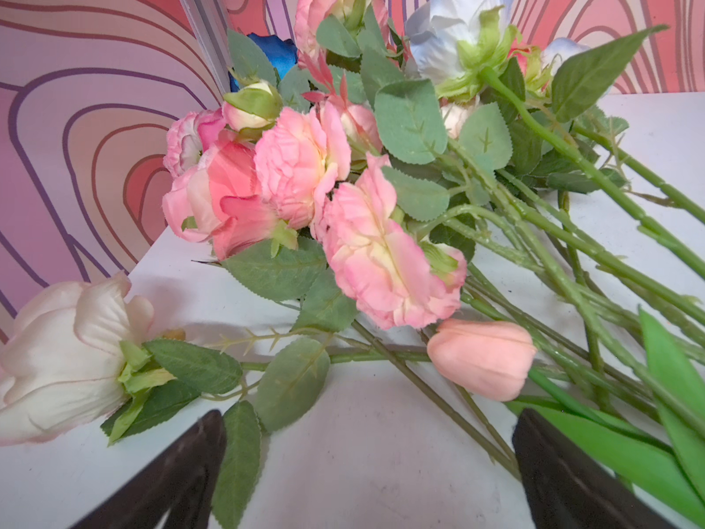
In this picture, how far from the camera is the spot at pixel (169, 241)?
27.1 cm.
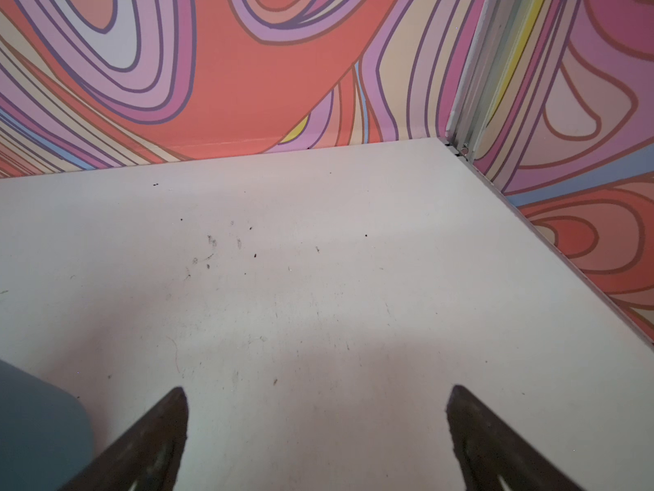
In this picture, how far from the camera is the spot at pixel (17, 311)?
20.4 cm.
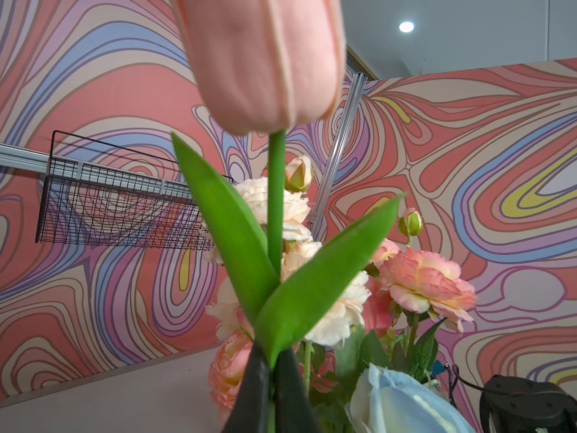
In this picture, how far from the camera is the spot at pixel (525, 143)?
58.4 cm.
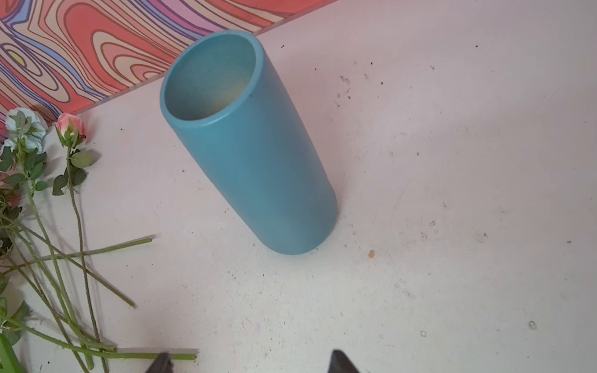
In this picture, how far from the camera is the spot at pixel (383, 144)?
37.9 cm.
